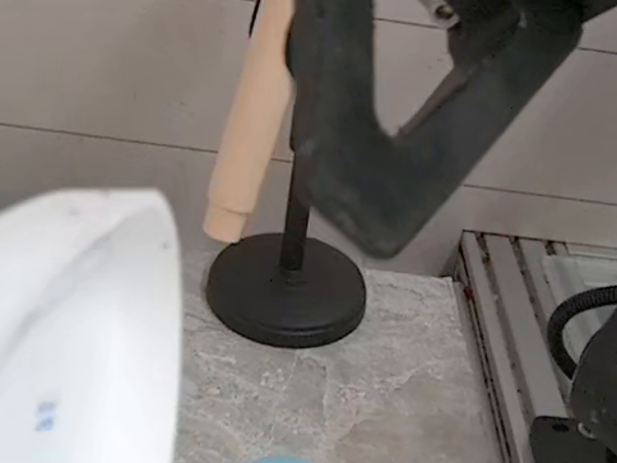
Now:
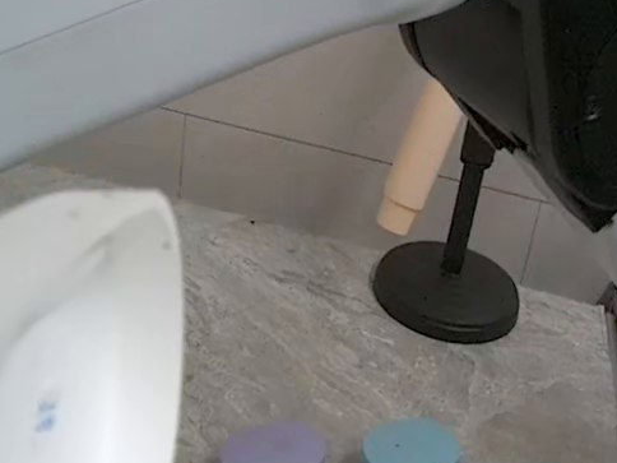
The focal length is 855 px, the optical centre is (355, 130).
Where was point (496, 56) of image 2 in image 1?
moved
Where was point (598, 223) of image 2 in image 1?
moved
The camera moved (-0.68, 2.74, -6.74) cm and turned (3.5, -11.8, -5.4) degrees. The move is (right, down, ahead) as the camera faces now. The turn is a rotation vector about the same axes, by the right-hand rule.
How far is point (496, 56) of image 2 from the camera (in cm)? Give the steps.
Match in image 1: it moved, so can't triangulate
Depth ≈ 21.4 cm
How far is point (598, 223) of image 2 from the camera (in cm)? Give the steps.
Match in image 1: it moved, so can't triangulate
Depth ≈ 25.1 cm
